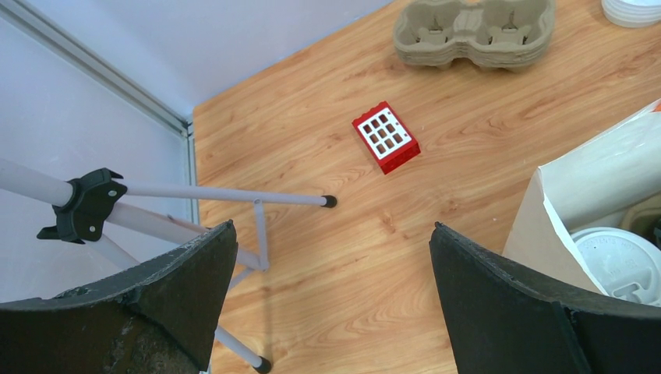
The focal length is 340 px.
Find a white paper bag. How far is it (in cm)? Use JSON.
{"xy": [588, 185], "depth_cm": 24.0}
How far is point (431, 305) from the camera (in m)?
0.42
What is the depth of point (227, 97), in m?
0.72
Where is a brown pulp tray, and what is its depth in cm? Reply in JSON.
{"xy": [494, 31], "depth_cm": 49.7}
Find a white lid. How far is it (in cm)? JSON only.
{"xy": [620, 256], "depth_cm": 27.4}
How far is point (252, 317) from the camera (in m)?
0.51
